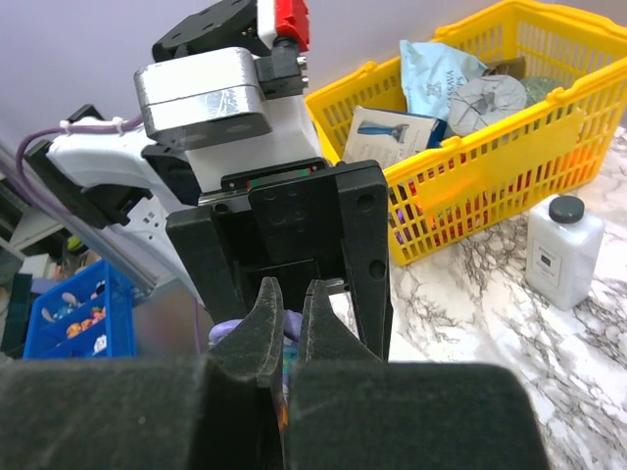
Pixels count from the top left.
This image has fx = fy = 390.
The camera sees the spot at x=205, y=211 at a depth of 167 mm.
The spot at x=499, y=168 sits 567 mm from the camera.
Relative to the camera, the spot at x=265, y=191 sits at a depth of 172 mm.
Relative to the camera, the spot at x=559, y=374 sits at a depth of 498 mm.
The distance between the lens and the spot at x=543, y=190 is 645 mm.
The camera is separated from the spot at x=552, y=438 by 457 mm.
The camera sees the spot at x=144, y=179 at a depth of 346 mm.
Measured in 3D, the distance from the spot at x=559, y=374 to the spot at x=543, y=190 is 305 mm.
